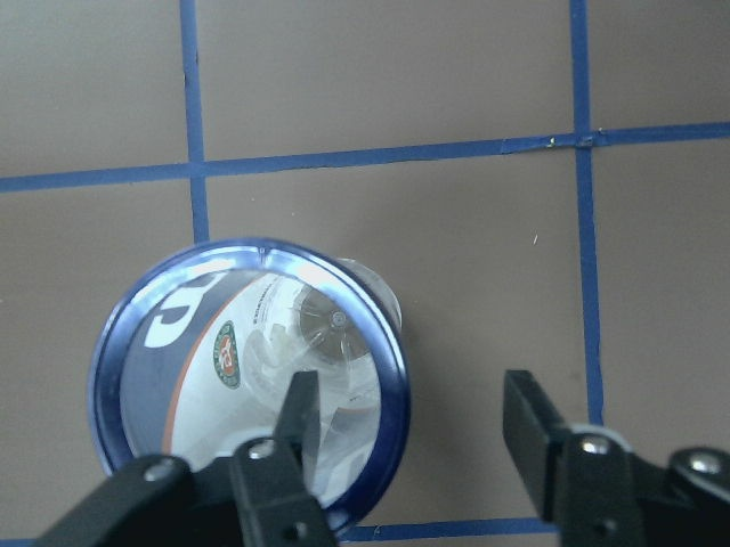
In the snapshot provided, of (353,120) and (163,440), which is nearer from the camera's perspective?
(163,440)

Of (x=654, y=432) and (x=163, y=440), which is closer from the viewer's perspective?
(x=163, y=440)

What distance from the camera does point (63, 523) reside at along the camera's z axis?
0.089 meters

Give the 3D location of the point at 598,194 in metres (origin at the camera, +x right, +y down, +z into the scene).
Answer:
(0.138, -0.048, 0.330)

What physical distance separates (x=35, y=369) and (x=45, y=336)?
0.074 feet

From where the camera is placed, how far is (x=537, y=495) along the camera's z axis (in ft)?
0.399

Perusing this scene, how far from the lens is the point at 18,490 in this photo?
1.138ft

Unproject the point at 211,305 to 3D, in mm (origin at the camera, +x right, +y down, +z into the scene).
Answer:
(-51, 11, 168)

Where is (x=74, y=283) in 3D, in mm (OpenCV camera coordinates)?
(-194, 8, 345)

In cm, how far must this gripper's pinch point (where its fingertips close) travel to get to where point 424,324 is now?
17.7

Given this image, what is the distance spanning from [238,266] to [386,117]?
217mm

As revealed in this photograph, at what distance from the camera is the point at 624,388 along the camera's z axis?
0.329m

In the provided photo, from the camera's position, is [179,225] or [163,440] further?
[179,225]

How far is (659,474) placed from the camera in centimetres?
10.8

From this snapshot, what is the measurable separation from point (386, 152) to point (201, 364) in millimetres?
206

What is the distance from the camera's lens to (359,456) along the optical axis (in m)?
0.149

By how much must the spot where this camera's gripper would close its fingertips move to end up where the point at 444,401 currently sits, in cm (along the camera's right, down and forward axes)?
(3.2, 4.3, 17.5)

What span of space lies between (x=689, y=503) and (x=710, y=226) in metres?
0.283

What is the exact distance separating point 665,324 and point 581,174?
106mm

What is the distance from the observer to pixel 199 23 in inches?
13.42

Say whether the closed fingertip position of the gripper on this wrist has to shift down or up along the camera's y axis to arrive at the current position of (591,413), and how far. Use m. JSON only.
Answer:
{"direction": "down", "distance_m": 0.049}

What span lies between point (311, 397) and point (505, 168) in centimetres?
23.6

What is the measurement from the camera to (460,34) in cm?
33.3

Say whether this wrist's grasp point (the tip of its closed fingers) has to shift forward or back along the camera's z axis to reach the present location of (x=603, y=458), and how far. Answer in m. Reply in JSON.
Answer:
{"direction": "back", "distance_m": 0.054}

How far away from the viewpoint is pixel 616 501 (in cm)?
8.7
